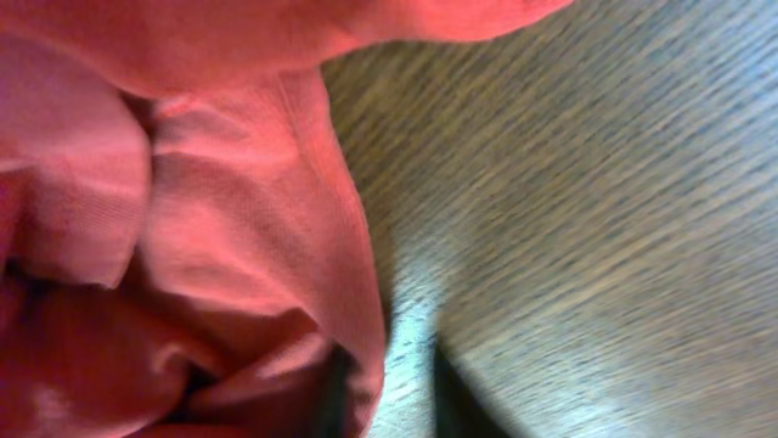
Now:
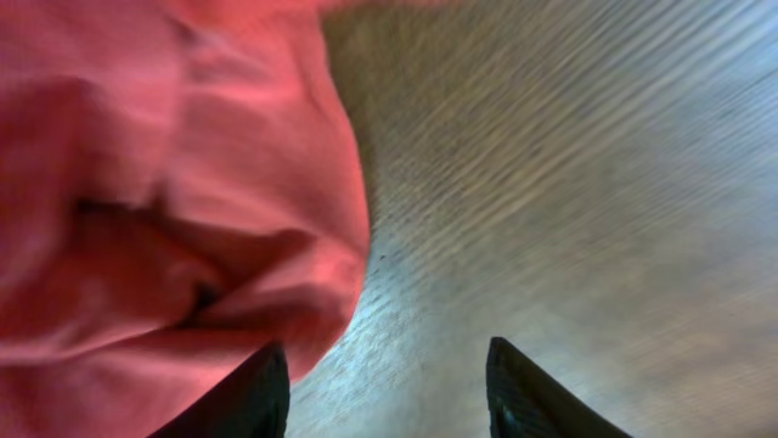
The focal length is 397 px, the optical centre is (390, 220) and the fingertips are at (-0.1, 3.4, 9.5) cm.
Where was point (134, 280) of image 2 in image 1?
[110, 373]
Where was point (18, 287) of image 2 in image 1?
out of view
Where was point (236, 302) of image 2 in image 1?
[234, 390]
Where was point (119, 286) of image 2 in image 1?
[92, 380]
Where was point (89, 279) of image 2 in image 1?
[53, 376]
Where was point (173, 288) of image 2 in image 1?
[160, 377]
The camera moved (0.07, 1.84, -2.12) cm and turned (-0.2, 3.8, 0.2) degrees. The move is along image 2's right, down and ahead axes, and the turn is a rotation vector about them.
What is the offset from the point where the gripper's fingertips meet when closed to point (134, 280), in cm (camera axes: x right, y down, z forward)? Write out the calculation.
In image 1: (110, 373)
Lens distortion: small
With the camera's turn undone = (110, 373) rotated by (0.2, -3.8, -0.2) degrees = (70, 380)
Shift in y = 380 − 280 = 100 px
Pixels from centre = 380 − 220 = 160 px
Depth = (focal length × move down − pixels from centre × move ahead) / shift = (397 × 1.84 − 160 × (-2.12)) / 100 = (730.48 − (-339.2)) / 100 = 1069.68 / 100 = 10.7 cm
Right of the camera = (x − centre x) × depth / focal length = (134 − 390) × 10.7 / 397 = -6.9 cm
Down from the camera = (y − centre y) × depth / focal length = (280 − 220) × 10.7 / 397 = 1.6 cm
Offset = (right, down, depth) − fingertips = (-6.9, 1.6, 10.7) − (-0.1, 3.4, 9.5) = (-6.8, -1.8, 1.2) cm
Would the fingertips close on that exact spot? no
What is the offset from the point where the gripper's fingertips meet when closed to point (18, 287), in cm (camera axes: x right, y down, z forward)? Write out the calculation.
In image 1: out of view, so can't triangulate
Estimated depth ≈ 9.6 cm
Right of the camera = (x − centre x) × depth / focal length = (18 − 390) × 9.6 / 397 = -9.0 cm
Down from the camera = (y − centre y) × depth / focal length = (287 − 220) × 9.6 / 397 = 1.6 cm
Offset = (right, down, depth) − fingertips = (-9.0, 1.6, 9.6) − (-0.1, 3.4, 9.5) = (-8.9, -1.8, 0.1) cm
Would the fingertips close on that exact spot? no
